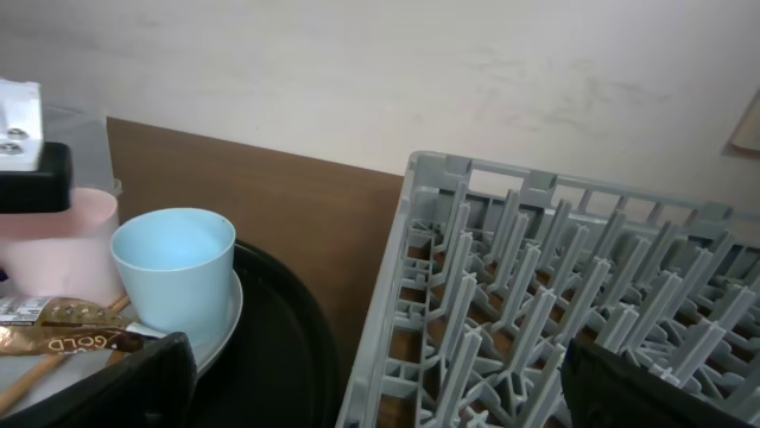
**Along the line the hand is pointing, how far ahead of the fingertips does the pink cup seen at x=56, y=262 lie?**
Approx. 13.9 centimeters

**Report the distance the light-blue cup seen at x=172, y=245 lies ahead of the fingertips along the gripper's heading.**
Approx. 18.3 centimeters

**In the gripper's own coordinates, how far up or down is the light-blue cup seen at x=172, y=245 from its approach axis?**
7.3 centimeters down

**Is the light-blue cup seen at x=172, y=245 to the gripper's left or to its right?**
Left

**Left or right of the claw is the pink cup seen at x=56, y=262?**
Left

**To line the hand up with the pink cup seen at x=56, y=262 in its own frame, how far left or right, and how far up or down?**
20.9 centimeters left, then 6.1 centimeters down

